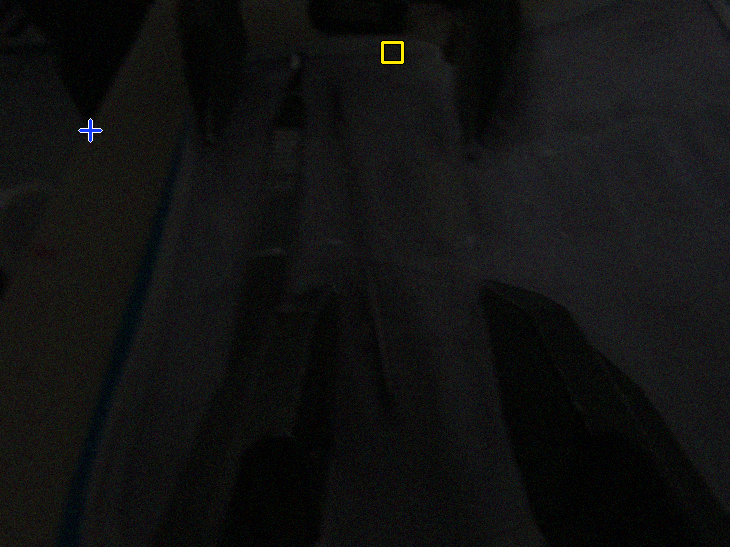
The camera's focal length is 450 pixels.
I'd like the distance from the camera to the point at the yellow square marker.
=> 0.157 meters.
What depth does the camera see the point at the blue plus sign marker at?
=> 0.154 meters.
